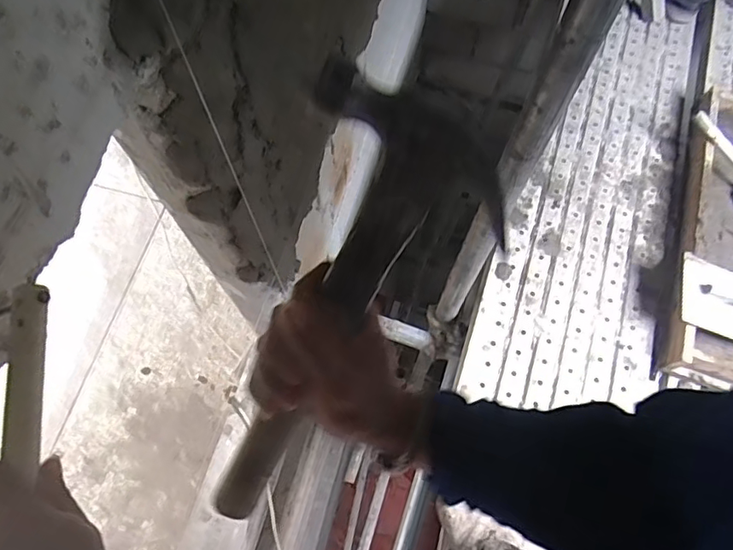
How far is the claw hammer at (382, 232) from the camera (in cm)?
32.8
